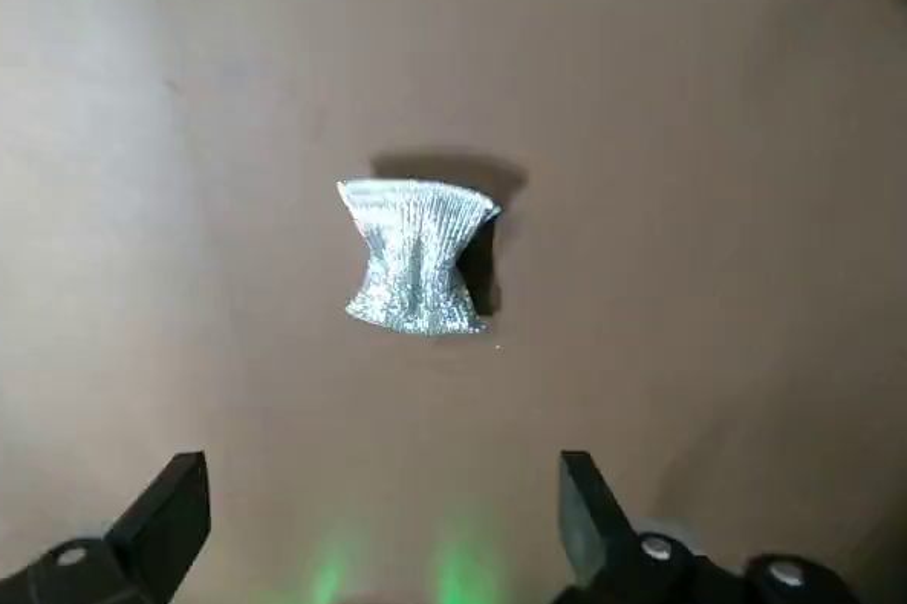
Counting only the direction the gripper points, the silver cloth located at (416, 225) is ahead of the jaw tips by 18.9 cm.
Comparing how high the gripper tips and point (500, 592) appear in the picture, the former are higher.
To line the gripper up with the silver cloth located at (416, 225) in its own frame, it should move 0.5 cm right and 4.7 cm up.
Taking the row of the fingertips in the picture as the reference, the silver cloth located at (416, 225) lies above it.
